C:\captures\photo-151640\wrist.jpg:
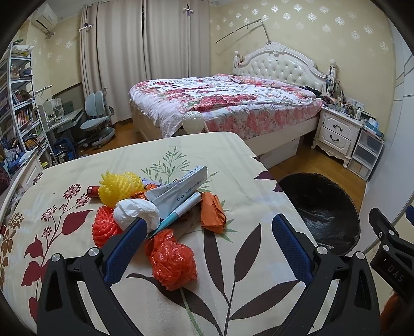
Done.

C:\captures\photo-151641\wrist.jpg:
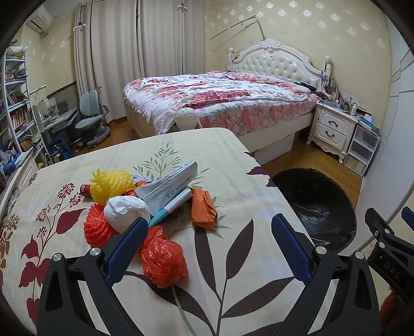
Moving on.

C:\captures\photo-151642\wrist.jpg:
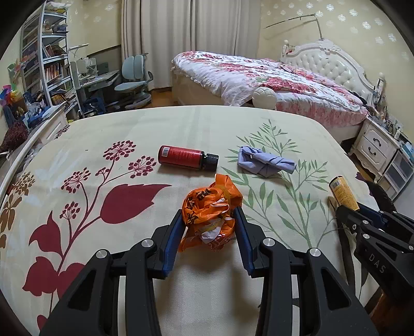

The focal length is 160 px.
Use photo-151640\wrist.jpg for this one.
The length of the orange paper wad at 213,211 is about 5 cm.
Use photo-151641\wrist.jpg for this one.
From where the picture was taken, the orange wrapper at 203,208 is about 20 cm away.
